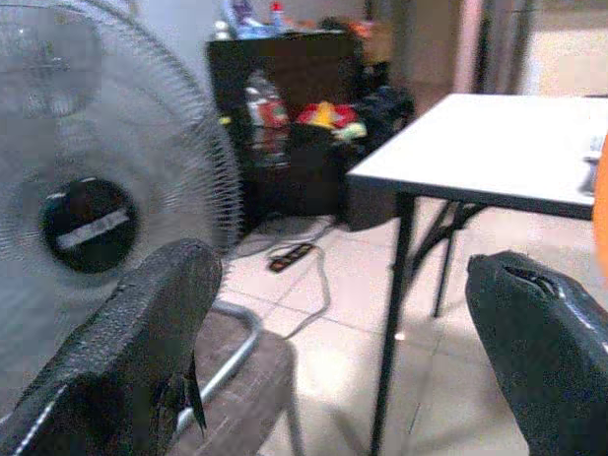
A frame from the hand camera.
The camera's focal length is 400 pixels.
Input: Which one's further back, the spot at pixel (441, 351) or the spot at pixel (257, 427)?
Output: spot at pixel (441, 351)
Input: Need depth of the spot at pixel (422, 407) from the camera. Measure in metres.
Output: 0.874
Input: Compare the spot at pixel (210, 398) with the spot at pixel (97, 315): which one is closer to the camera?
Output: spot at pixel (97, 315)
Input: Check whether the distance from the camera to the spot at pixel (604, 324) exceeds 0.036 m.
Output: Yes
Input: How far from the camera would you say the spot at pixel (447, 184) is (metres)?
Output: 0.520
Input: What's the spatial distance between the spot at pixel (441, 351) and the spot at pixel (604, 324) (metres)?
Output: 1.003
